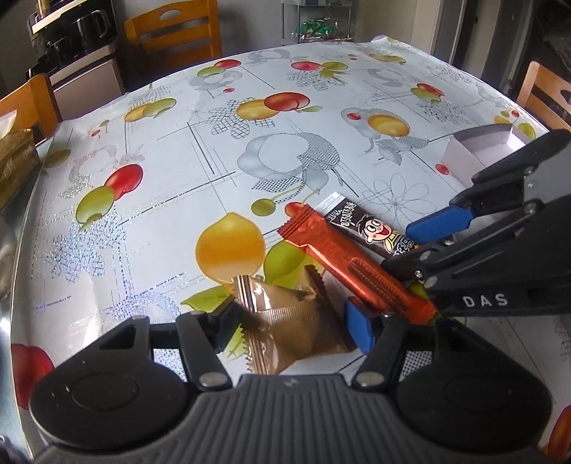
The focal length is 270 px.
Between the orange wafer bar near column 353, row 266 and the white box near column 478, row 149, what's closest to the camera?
The orange wafer bar is nearer the lens.
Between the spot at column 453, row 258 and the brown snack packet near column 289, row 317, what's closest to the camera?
The spot at column 453, row 258 is nearer the lens.
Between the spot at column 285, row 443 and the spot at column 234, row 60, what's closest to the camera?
The spot at column 285, row 443 is nearer the lens.
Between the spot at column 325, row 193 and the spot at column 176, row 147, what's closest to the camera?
The spot at column 325, row 193 is nearer the lens.
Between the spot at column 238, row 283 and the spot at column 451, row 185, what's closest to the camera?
The spot at column 238, row 283 is nearer the lens.
